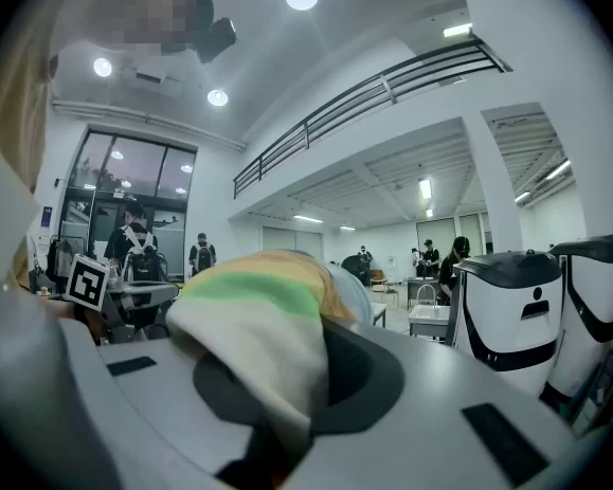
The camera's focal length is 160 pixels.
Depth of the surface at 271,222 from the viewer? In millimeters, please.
5915 millimeters.
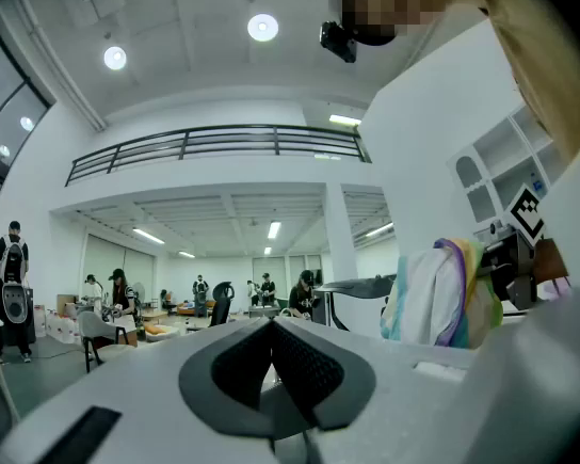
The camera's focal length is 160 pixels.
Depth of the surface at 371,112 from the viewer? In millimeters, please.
2391 millimeters.
